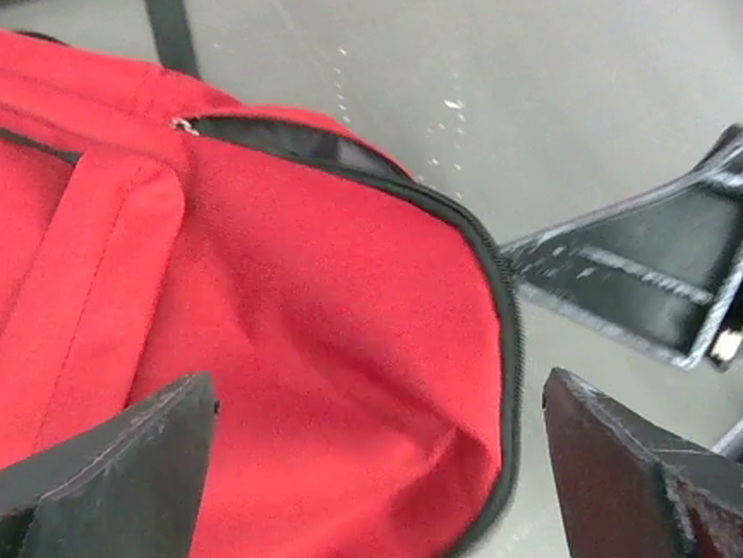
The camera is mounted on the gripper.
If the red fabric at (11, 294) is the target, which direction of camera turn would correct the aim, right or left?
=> left
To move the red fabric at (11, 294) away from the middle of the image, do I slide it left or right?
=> left
